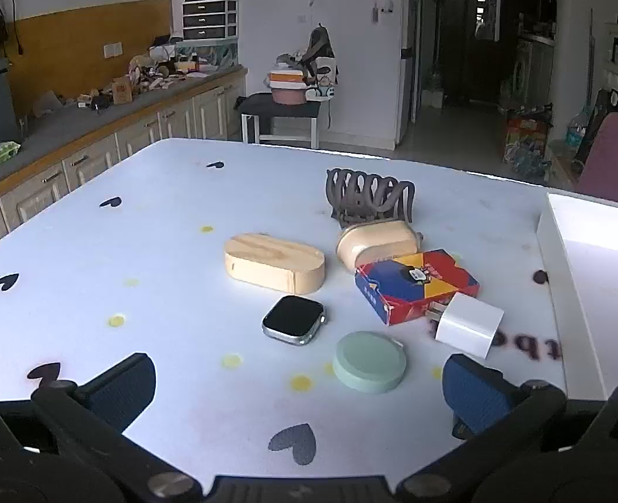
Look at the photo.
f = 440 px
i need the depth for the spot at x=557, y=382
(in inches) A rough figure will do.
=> Maybe 11 inches.
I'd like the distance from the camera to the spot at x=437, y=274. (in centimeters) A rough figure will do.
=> Roughly 35 centimeters.
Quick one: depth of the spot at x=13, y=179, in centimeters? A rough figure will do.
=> Approximately 124 centimeters.
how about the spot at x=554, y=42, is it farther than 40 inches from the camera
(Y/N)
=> Y.
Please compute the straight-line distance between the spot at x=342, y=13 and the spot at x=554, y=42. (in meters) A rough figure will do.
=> Roughly 1.49 meters in a straight line.
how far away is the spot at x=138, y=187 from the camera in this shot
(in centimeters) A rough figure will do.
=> Approximately 54 centimeters.
